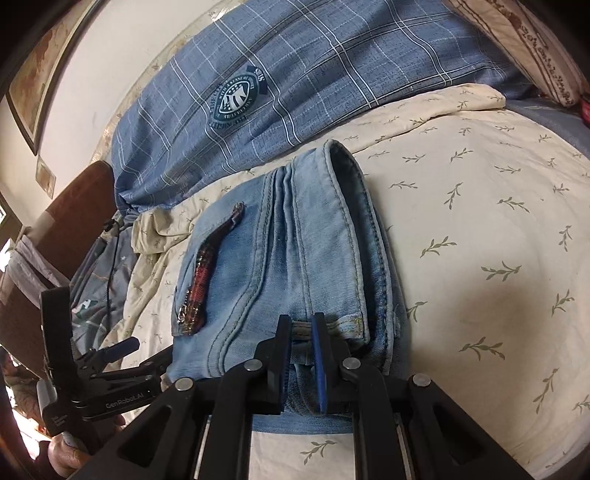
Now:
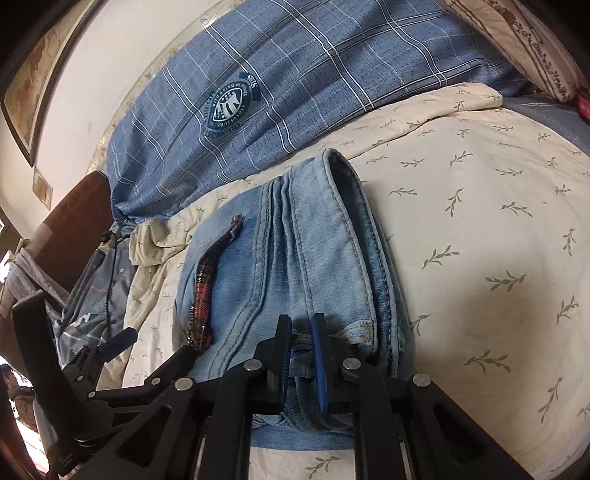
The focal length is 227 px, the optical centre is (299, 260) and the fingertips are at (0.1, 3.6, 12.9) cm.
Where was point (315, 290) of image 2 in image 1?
[312, 277]
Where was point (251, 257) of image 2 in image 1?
[251, 244]
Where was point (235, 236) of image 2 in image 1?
[236, 223]
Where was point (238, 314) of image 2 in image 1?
[237, 300]
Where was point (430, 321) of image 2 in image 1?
[427, 307]
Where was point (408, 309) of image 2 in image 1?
[405, 296]
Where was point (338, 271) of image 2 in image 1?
[334, 258]
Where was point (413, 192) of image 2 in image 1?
[413, 186]
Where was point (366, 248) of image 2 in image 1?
[365, 236]
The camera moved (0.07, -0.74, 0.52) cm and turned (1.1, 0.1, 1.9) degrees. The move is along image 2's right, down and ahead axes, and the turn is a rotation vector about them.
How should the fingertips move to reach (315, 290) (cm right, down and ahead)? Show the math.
Match in image 1: (312, 277)
Lens distortion: small
With the camera's turn undone = (312, 277) rotated by (-1.1, -0.1, -1.9) degrees = (312, 281)
Parallax in y = 281 - 290 = -9 px, too small to triangulate
Depth by eye ≈ 13.0 cm
Right of the camera = (x - centre x) · depth / focal length = (315 - 299) · 13.0 / 227 = 0.9 cm
Down from the camera = (y - centre y) · depth / focal length = (290 - 260) · 13.0 / 227 = 1.7 cm
Offset = (right, down, depth) - fingertips = (0.9, 1.7, 13.0) - (0.1, 3.6, 12.9) = (0.8, -1.9, 0.1) cm
Would the fingertips close on that exact spot? no
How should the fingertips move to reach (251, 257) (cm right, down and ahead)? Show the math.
Match in image 1: (251, 244)
Lens distortion: small
With the camera's turn undone = (251, 244) rotated by (-1.1, -0.1, -1.9) degrees = (250, 250)
Parallax in y = 250 - 257 = -7 px, too small to triangulate
Depth by eye ≈ 16.2 cm
Right of the camera = (x - centre x) · depth / focal length = (251 - 299) · 16.2 / 227 = -3.4 cm
Down from the camera = (y - centre y) · depth / focal length = (257 - 260) · 16.2 / 227 = -0.2 cm
Offset = (right, down, depth) - fingertips = (-3.4, -0.2, 16.2) - (0.1, 3.6, 12.9) = (-3.5, -3.8, 3.3) cm
Would the fingertips close on that exact spot? no
